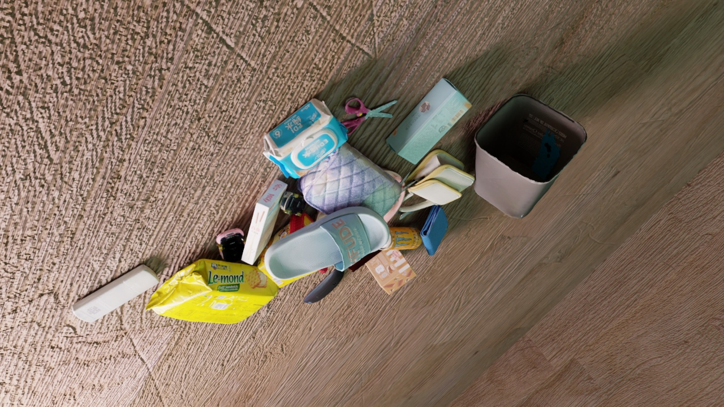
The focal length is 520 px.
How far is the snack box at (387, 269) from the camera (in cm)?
137.8
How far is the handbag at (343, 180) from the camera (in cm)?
101.3
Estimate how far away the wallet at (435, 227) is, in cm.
136.6
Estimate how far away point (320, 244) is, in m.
0.935
